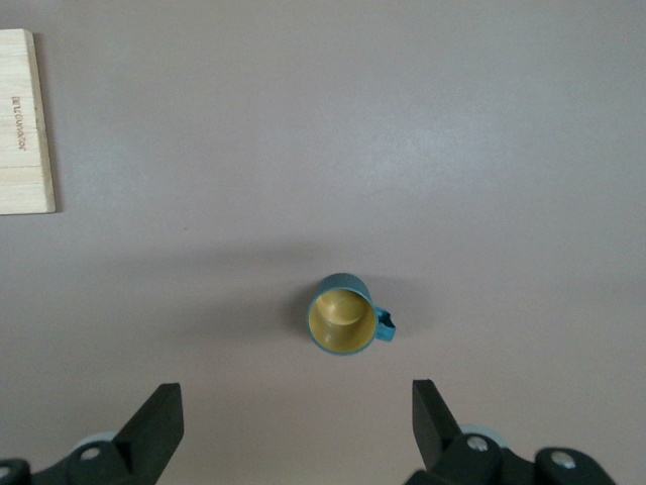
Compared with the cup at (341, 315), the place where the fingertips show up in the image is lower.
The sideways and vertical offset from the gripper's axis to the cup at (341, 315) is 4 cm right and 8 cm down.
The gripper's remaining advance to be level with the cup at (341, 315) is 38 cm.
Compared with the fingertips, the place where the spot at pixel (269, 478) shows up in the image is lower.
